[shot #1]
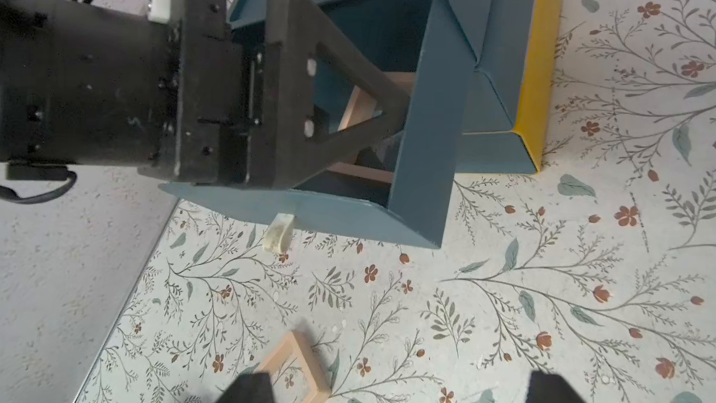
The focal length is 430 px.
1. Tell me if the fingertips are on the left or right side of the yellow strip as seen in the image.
Left.
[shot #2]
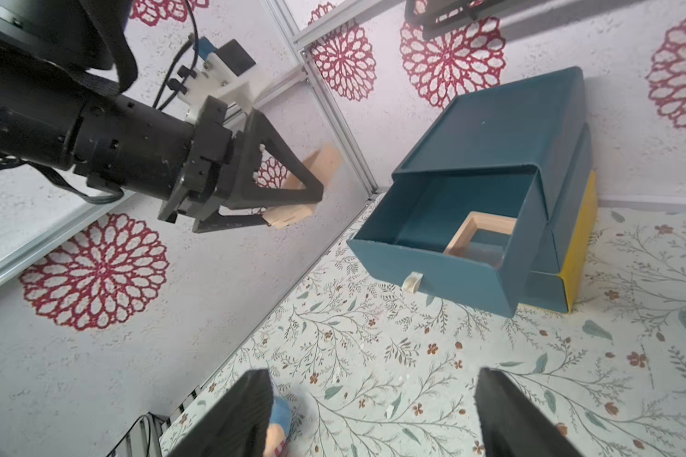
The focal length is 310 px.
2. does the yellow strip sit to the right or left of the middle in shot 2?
Right.
